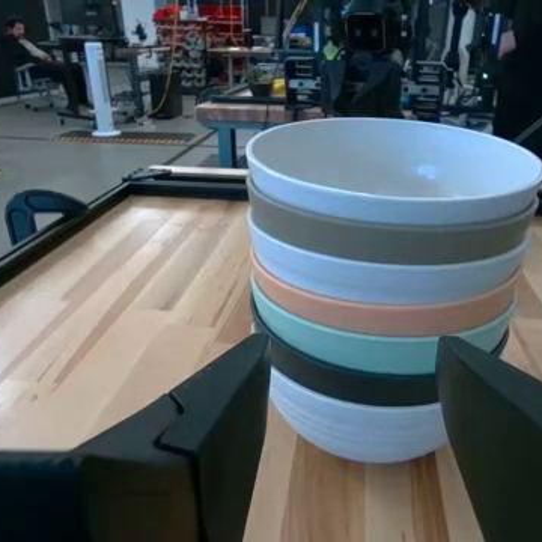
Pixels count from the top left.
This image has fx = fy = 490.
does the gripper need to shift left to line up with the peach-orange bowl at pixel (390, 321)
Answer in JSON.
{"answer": false}
